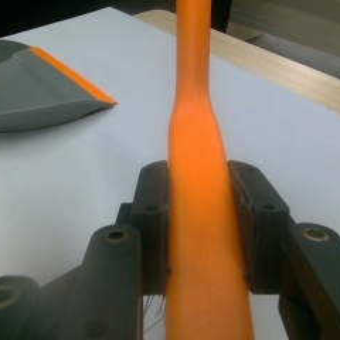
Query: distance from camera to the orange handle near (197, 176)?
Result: approximately 3.7 inches
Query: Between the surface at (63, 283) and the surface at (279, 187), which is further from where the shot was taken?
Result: the surface at (279, 187)
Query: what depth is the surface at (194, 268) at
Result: approximately 3.1 inches
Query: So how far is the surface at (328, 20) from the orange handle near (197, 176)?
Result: approximately 55.9 inches
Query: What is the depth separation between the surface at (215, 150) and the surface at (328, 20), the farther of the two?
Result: approximately 44.0 inches
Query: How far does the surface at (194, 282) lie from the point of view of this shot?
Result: approximately 3.0 inches
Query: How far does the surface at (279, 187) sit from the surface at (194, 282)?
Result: approximately 6.4 inches
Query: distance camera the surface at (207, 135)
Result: approximately 4.1 inches
